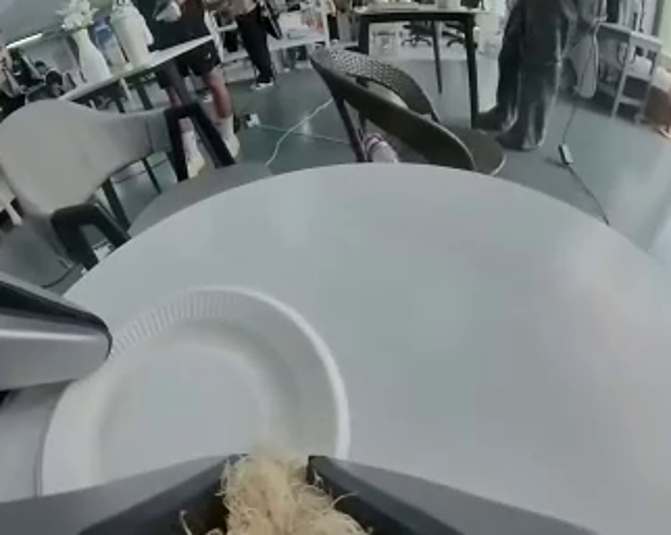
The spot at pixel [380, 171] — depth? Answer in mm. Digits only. 266
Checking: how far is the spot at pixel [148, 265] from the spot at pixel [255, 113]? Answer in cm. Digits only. 275.9
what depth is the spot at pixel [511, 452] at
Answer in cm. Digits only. 11.5
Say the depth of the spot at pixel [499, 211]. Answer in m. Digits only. 0.224
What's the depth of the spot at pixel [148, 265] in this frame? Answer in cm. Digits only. 20.9
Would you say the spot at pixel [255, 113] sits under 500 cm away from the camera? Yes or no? Yes.
